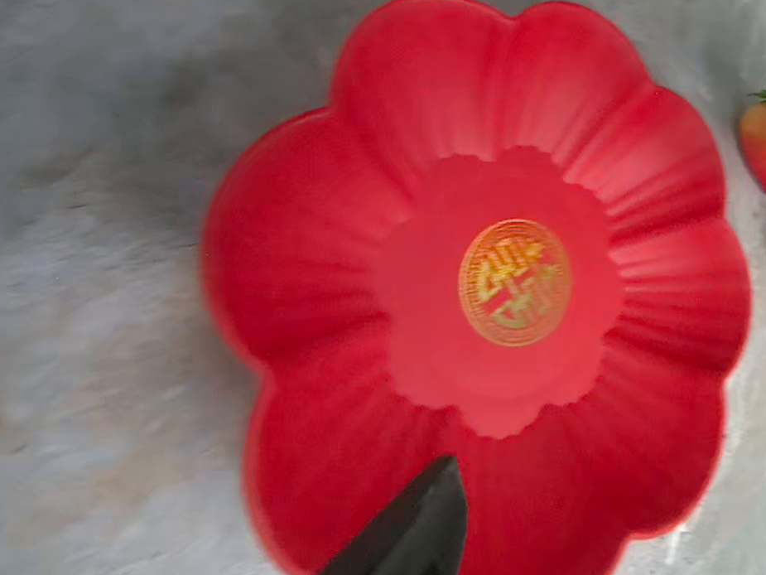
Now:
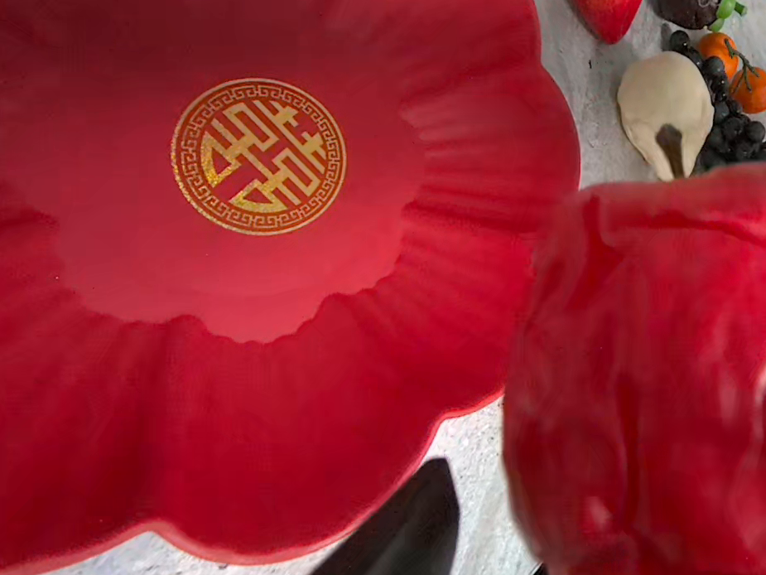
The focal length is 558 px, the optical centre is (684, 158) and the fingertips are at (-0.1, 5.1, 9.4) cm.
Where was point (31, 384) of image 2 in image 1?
[364, 444]
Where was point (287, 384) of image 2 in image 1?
[511, 479]
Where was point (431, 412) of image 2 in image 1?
[621, 529]
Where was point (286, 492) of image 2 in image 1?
out of view
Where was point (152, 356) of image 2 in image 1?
[429, 436]
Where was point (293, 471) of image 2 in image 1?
[516, 560]
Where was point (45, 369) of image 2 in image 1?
[371, 434]
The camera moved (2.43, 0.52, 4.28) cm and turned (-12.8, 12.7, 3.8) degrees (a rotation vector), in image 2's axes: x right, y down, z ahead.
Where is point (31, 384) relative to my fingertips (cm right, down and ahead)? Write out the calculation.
Same point in image 1: (364, 444)
Lens distortion: small
Corrected for the turn = (364, 444) rotated by (12.8, -12.7, -3.8) degrees = (234, 357)
Shift in x = 234 − 31 = 203 px
Pixels from centre = 234 − 684 = -450 px
Depth = (focal length × move right − pixels from centre × move ahead) / shift = (558 × 2.43 − (-450) × 4.28) / 203 = (1355.94 − (-1926)) / 203 = 3281.94 / 203 = 16.2 cm
Right of the camera ≈ -19.0 cm
Down from the camera ≈ 6.1 cm
From the fingertips = (right, down, depth) − fingertips = (-19.0, 6.1, 16.2) − (-0.1, 5.1, 9.4) = (-18.9, 1.0, 6.8) cm
Would closing now pinch that exact spot? no
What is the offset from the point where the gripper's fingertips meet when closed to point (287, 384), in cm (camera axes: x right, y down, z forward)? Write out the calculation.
Same point in image 1: (511, 479)
Lens distortion: small
Corrected for the turn = (511, 479) rotated by (12.8, -12.7, -3.8) degrees = (407, 364)
Shift in x = 407 − 287 = 120 px
Pixels from centre = 407 − 684 = -277 px
Depth = (focal length × move right − pixels from centre × move ahead) / shift = (558 × 2.43 − (-277) × 4.28) / 120 = (1355.94 − (-1185.56)) / 120 = 2541.5 / 120 = 21.2 cm
Right of the camera ≈ -15.1 cm
Down from the camera ≈ 8.0 cm
From the fingertips = (right, down, depth) − fingertips = (-15.1, 8.0, 21.2) − (-0.1, 5.1, 9.4) = (-15.0, 2.9, 11.8) cm
Would closing now pinch that exact spot? no
